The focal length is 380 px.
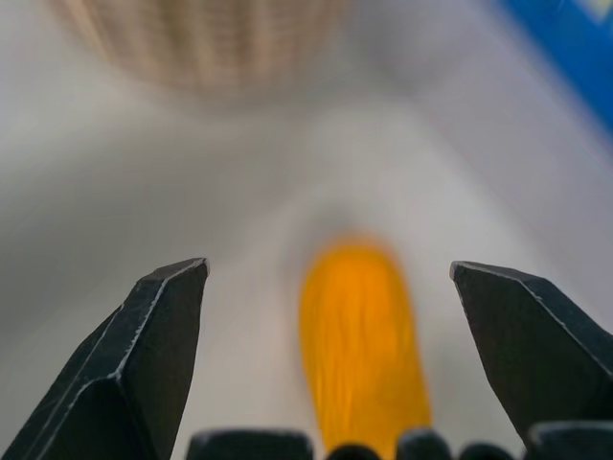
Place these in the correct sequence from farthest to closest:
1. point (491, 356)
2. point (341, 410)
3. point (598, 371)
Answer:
1. point (341, 410)
2. point (491, 356)
3. point (598, 371)

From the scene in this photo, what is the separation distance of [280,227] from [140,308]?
0.133 meters

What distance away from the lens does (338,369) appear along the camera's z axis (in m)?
0.145

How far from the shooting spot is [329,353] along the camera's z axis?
147 millimetres

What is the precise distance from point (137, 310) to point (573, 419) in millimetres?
77

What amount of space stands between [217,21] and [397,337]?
0.156m

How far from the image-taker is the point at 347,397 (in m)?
0.142

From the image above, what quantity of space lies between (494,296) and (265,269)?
0.121m

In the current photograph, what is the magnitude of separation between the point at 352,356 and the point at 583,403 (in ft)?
0.296

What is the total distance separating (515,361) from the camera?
7.6cm

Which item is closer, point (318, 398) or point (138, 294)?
point (138, 294)

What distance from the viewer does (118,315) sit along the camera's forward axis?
67mm

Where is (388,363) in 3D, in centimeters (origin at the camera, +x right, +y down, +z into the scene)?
(3.3, 5.1, 14.5)

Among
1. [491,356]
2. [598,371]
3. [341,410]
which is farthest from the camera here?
[341,410]

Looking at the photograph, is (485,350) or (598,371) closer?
(598,371)

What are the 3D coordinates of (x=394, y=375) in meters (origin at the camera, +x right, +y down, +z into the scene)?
(0.035, 0.056, 0.144)

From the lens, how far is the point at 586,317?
6.7 centimetres

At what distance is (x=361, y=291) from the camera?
152 millimetres

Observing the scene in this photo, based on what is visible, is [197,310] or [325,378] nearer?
[197,310]

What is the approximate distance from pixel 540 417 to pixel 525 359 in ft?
0.033

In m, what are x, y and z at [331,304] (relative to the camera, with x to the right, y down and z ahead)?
(0.012, 0.030, 0.151)

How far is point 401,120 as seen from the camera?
24.2cm

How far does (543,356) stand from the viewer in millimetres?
69
